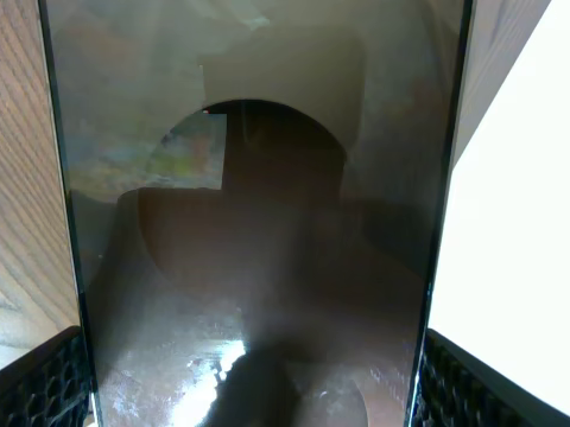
camera-to-spot at pixel (513, 287) distance (millimeters)	583
sensor-to-spot at pixel (439, 331) distance (millimeters)	789
camera depth of the spot at pixel (297, 40) (millimeters)	73
